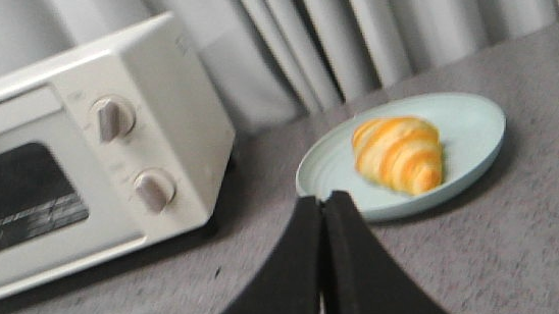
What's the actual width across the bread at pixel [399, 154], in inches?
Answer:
approximately 3.2 inches
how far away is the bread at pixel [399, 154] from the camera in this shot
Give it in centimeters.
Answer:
approximately 42.8 centimeters
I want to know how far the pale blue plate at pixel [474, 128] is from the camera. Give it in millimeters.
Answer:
approximately 480 millimeters
